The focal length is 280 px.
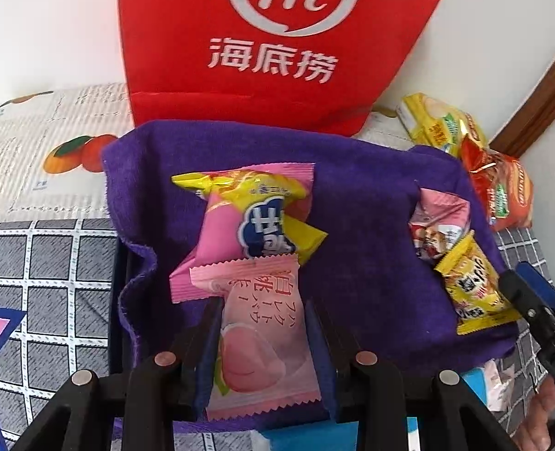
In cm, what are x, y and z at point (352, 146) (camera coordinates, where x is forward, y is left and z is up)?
(23.9, -6.7, 7.1)

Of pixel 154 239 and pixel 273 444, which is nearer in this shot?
pixel 273 444

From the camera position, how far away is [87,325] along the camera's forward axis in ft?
0.468

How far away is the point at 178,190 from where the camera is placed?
0.654 feet

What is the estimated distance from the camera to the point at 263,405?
0.263 feet

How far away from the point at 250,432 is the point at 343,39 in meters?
0.272

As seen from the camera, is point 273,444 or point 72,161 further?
point 72,161

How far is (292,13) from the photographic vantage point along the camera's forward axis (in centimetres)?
14.9

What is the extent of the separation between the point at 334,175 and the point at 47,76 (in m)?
0.352

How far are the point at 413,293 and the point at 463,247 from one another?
0.059 m

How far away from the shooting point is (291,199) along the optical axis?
0.159m

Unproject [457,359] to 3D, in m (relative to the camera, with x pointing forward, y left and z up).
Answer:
(0.186, -0.156, -0.113)

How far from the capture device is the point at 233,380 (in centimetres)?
8.4

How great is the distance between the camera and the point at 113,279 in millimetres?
134

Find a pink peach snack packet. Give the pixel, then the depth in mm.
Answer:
[256, 328], 98 mm

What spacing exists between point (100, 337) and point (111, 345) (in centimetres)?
3.9

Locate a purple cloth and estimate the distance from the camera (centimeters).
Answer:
[366, 208], 24.1 centimeters

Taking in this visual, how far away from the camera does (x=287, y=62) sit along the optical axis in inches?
7.36
